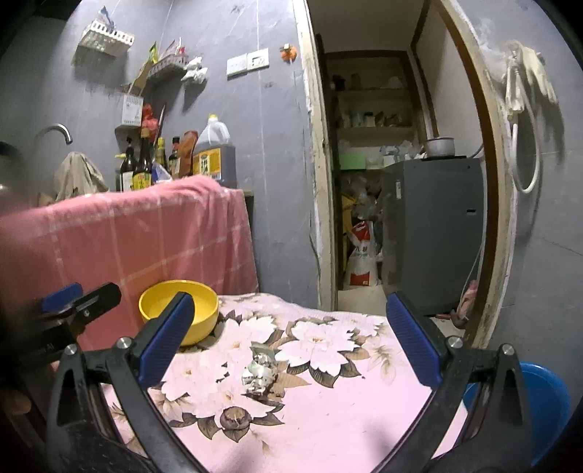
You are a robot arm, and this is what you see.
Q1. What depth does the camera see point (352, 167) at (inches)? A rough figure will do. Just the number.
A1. 68

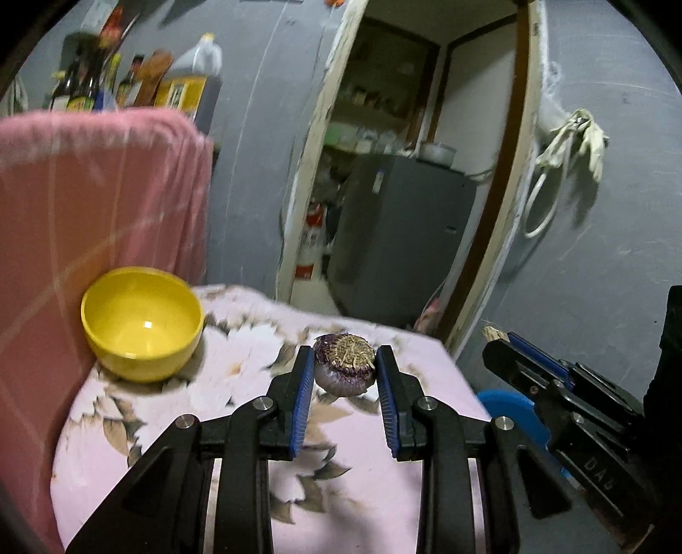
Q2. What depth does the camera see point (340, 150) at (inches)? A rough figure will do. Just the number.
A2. 65

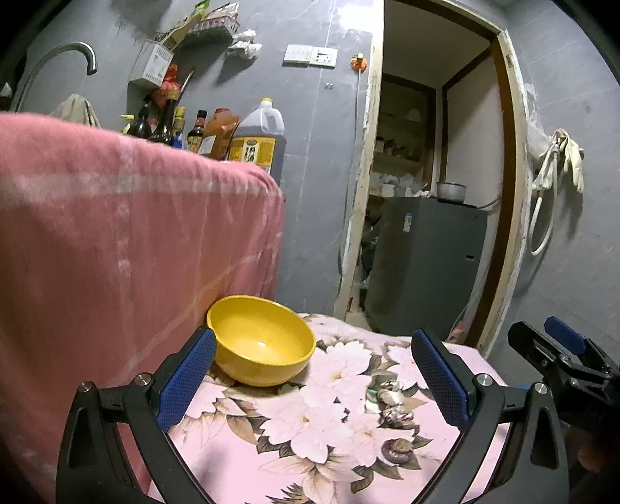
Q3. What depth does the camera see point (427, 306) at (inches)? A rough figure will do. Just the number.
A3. 46

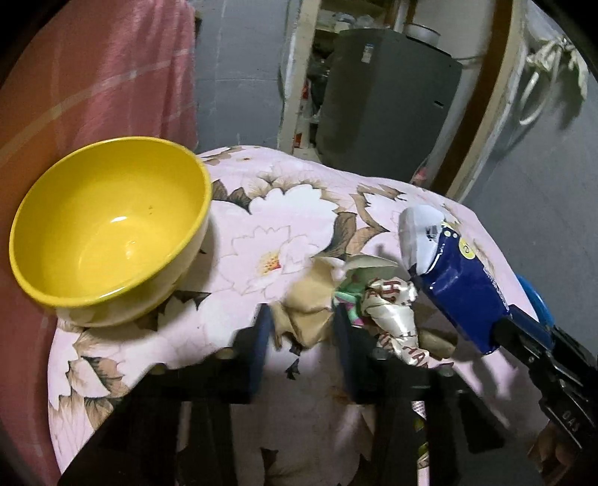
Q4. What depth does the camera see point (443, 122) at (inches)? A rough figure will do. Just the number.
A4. 34

